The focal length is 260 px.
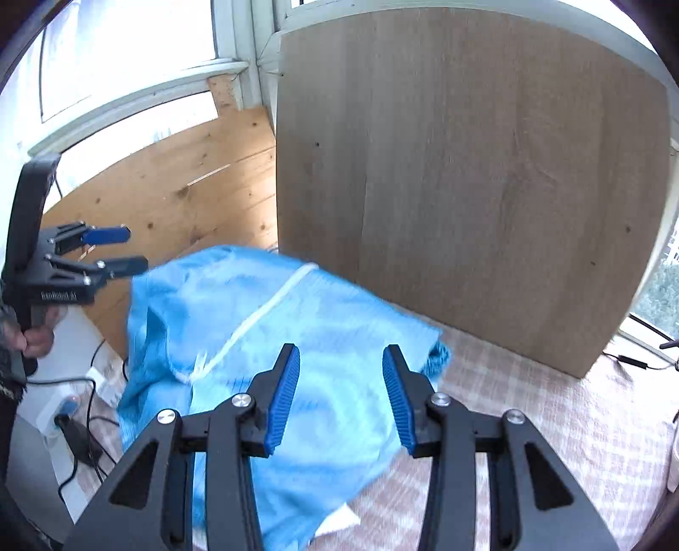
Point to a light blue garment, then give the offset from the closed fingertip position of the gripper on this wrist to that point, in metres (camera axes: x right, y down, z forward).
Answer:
[331, 322], offset (-0.008, -0.008, 0.059)

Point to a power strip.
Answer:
[64,407]

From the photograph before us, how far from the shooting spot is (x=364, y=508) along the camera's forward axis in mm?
165

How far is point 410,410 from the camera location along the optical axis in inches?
2.80

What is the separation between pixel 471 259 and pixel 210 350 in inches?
10.97

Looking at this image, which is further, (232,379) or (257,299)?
(257,299)

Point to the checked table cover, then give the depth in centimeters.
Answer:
(531, 403), 21.6 centimeters

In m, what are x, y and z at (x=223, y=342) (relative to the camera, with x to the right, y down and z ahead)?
(-0.086, 0.042, 0.174)

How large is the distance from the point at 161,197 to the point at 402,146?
328mm

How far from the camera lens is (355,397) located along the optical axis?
14.6 centimetres

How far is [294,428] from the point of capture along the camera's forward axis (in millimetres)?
129

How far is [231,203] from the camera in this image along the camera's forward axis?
0.391 meters

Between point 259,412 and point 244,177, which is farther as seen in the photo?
point 244,177

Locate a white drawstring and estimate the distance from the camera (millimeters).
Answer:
(255, 318), 192 millimeters

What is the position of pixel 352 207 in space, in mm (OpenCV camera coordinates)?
(17, -103, 342)

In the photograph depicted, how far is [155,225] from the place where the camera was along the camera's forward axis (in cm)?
29.8

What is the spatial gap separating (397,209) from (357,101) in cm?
15.2

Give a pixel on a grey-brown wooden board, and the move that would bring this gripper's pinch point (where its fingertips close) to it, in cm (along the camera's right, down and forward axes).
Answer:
(467, 170), offset (13.6, -16.0, 11.1)

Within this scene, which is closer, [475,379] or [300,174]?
[475,379]

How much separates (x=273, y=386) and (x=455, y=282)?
27.5cm

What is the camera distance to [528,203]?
0.700ft

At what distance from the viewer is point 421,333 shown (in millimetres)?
186
